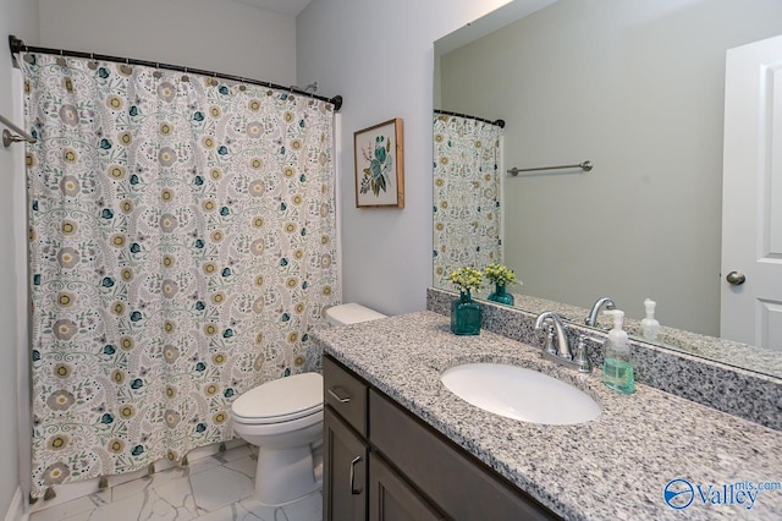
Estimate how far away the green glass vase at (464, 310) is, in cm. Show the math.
Edges: (466, 289), (466, 335)
Real size ≈ 15.9 cm
Apparent size = 335 − 289 = 46 px
Focal length ≈ 400 px
Depth = focal length × real size ÷ apparent size = 400 × 15.9 ÷ 46 = 138.3 cm
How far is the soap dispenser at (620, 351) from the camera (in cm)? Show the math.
Edges: (612, 309), (620, 392)
Real size ≈ 20.1 cm
Apparent size = √((620 − 612)² + (392 − 309)²) = 83 px
Depth = focal length × real size ÷ apparent size = 400 × 20.1 ÷ 83 = 96.9 cm
